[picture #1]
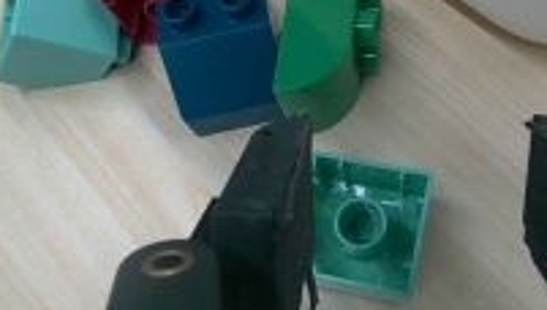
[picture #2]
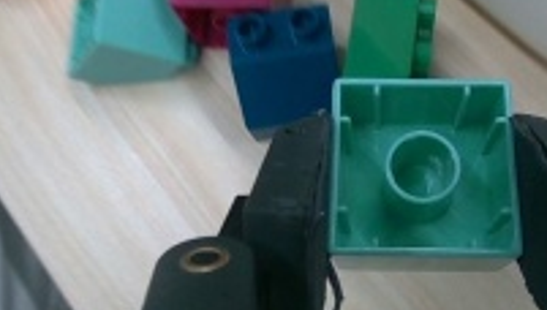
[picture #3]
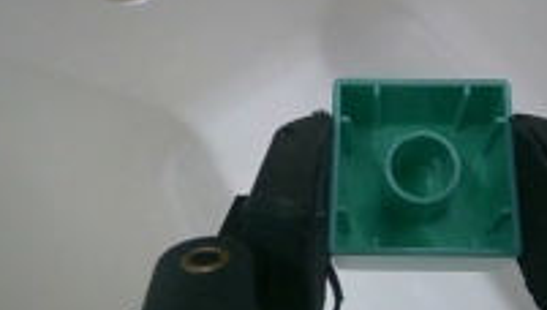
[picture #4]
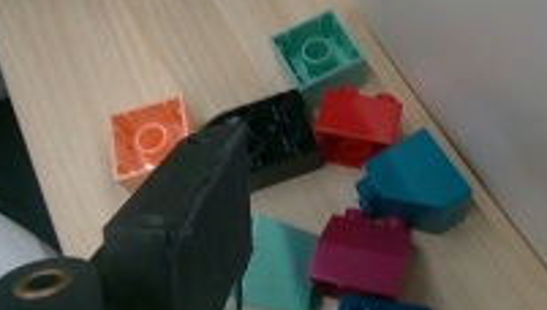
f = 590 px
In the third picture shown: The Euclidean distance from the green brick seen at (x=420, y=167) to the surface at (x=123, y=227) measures 157 mm.
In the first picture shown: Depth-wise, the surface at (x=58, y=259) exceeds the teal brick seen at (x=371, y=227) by 31 mm.
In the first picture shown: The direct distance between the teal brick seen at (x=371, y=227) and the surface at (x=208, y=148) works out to 60 mm.
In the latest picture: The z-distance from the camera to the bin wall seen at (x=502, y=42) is 150 mm.
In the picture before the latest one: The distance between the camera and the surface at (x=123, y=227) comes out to 230 mm.
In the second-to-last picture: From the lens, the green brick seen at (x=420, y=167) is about 96 mm away.
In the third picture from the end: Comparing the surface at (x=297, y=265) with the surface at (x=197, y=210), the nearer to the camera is the surface at (x=297, y=265).
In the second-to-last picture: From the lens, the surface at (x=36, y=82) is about 198 mm away.
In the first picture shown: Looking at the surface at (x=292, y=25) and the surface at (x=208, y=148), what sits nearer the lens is the surface at (x=292, y=25).
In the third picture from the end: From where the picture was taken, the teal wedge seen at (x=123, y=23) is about 193 mm away.
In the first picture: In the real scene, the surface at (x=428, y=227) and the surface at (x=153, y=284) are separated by 111 mm, point to point.
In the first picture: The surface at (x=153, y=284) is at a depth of 68 mm.
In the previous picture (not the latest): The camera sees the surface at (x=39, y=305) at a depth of 147 mm.
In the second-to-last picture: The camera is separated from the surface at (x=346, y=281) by 246 mm.
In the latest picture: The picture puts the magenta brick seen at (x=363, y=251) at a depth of 205 mm.
